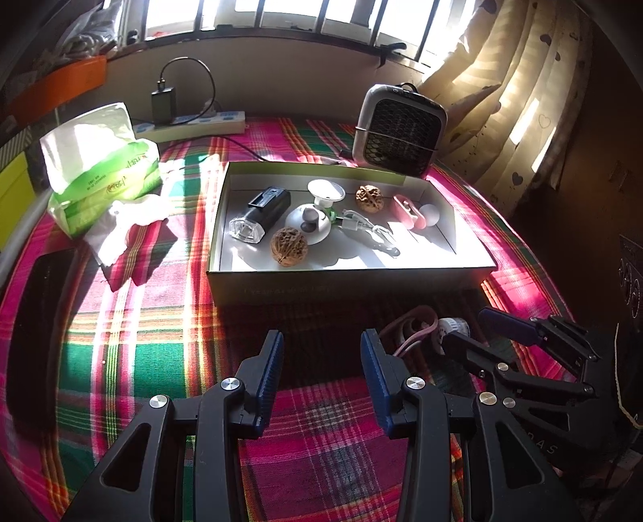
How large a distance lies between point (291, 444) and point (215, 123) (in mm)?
438

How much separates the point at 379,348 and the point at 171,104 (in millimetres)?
474

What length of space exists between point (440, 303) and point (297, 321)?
0.12 metres

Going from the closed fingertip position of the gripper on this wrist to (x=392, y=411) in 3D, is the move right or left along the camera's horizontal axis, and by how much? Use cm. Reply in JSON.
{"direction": "right", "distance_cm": 2.3}

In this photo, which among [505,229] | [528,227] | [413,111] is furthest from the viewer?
[528,227]

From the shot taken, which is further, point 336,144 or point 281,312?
point 336,144

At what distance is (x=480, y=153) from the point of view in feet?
1.96

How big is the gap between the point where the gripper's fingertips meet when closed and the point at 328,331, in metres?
0.03

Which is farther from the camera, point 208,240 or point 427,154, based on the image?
point 427,154

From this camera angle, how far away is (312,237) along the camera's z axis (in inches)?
7.61

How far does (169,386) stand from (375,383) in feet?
0.38

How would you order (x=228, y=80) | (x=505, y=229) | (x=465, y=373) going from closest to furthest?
(x=465, y=373)
(x=505, y=229)
(x=228, y=80)

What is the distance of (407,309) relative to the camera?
18.5cm

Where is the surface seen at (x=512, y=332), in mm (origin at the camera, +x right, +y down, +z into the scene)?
(145, 45, 143)

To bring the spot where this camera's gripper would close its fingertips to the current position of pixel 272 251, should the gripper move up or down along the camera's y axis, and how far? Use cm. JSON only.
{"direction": "up", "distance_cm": 5.0}

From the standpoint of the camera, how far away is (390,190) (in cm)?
28.0

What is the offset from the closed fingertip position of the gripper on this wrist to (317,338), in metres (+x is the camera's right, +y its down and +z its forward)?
(-0.002, 0.008, 0.026)

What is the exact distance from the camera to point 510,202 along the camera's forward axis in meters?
0.71

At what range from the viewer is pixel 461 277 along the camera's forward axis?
0.616 feet

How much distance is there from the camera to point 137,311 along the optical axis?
5.43 inches

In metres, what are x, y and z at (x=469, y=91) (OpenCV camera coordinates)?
(0.376, -0.462, 0.414)

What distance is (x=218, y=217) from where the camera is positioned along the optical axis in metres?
0.17

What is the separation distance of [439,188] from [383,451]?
15.07 inches

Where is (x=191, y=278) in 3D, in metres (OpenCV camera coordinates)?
(-0.095, 0.004, 0.165)

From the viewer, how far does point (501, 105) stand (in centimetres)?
46.7

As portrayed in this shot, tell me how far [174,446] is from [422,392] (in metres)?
0.08

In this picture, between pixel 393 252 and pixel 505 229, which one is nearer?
pixel 393 252
